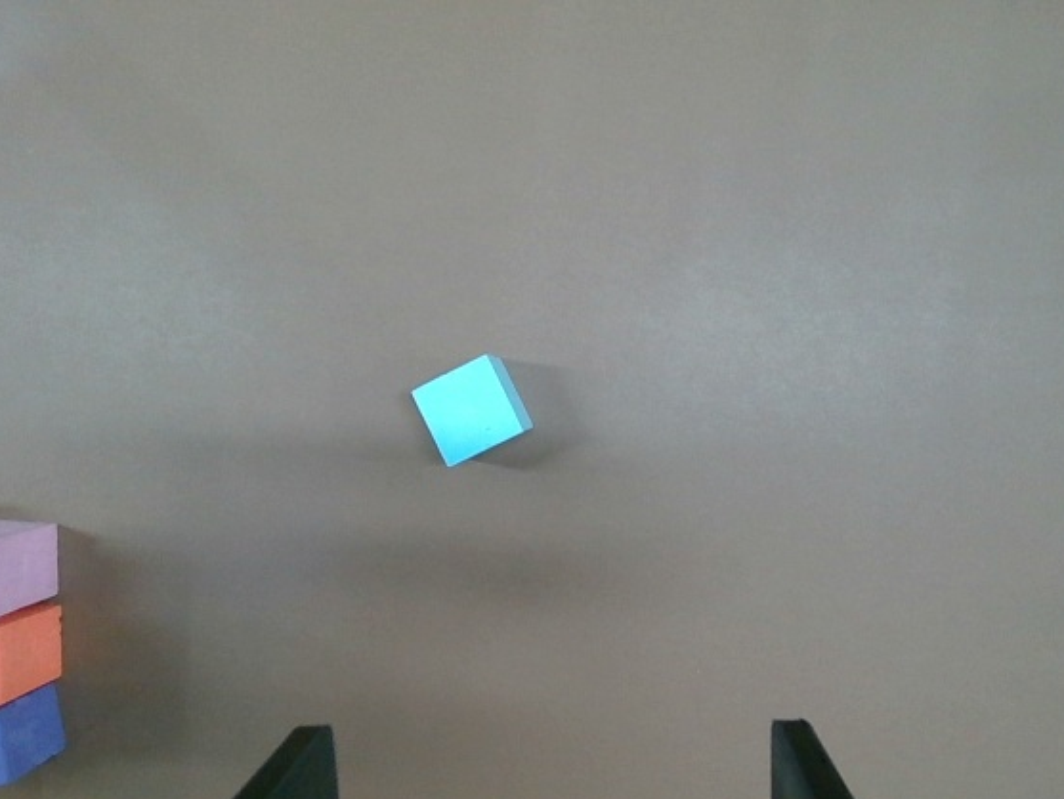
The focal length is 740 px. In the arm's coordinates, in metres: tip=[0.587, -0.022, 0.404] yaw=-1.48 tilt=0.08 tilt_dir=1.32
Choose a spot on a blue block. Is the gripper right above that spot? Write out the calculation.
Blue block: pixel (470, 406)
Where the gripper would land: (623, 491)
Gap right in the picture ≈ -0.101 m
Gap up in the picture ≈ 0.068 m
Picture right, in the arm's axes = (cos(yaw), sin(yaw)) = (cos(-1.48), sin(-1.48)) = (0.091, -0.996)
Picture up, in the arm's axes = (-sin(yaw), cos(yaw)) = (0.996, 0.091)
Move = gap right · picture right + gap up · picture up = -0.101 · (0.091, -0.996) + 0.068 · (0.996, 0.091) = (0.059, 0.107) m
New position = tip + move = (0.587, -0.022) + (0.059, 0.107) = (0.646, 0.085) m
Distance to move = √(0.059² + 0.107²) = 0.122 m
Lined up (within 0.02 m)? 0.122 ≥ 0.02, so no
